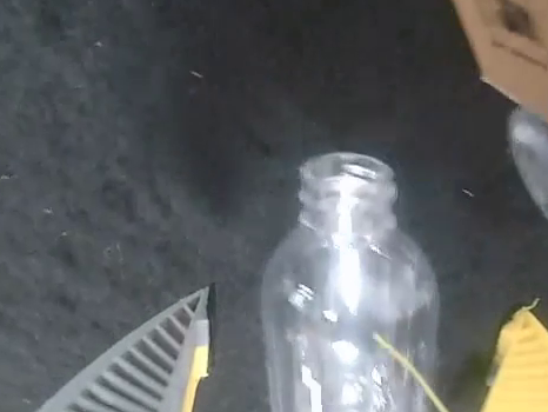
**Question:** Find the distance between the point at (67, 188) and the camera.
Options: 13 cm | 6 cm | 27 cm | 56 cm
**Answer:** 13 cm

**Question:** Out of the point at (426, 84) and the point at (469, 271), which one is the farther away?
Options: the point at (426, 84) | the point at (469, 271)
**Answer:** the point at (469, 271)

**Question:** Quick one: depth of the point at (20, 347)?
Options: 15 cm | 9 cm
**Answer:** 15 cm

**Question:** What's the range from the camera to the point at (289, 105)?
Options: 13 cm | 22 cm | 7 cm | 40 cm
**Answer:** 13 cm

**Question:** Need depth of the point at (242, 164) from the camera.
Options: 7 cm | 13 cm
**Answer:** 13 cm

